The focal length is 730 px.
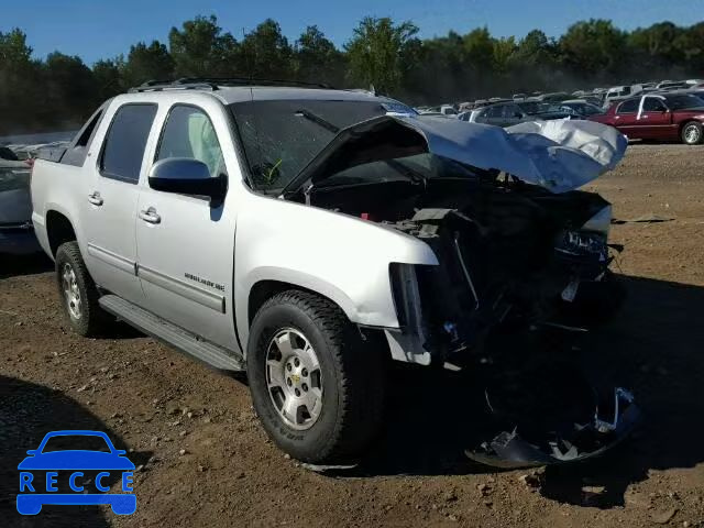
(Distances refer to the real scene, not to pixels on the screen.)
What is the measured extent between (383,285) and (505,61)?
7836 centimetres

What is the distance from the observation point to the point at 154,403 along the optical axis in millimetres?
4492

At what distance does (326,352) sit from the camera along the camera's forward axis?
3.28 m

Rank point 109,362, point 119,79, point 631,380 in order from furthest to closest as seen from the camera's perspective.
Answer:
point 119,79, point 109,362, point 631,380

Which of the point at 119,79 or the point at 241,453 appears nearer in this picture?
the point at 241,453

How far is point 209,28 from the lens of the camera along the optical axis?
159 feet

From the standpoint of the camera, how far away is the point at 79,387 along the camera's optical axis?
4766 mm

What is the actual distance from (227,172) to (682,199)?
841 centimetres

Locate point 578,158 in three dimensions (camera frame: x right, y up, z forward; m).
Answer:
(1.31, 0.61, 4.21)

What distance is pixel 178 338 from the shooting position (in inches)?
173

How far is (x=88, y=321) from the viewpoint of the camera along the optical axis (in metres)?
5.62

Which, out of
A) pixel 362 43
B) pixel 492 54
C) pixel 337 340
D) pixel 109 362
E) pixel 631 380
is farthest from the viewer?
pixel 492 54

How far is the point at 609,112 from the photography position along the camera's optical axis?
23.7 metres

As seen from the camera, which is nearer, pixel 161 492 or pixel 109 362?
pixel 161 492

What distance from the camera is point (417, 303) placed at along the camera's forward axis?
3.20 metres

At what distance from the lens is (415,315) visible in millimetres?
3188

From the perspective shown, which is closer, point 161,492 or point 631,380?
point 161,492

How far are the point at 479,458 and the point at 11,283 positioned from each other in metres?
6.28

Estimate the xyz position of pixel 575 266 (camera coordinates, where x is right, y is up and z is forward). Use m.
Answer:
(1.20, -0.01, 3.90)

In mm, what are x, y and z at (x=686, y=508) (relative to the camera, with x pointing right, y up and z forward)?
(1422, -1039, 3082)

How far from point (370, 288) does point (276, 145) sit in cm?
142

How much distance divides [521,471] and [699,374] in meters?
1.57

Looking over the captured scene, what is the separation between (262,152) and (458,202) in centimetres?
114
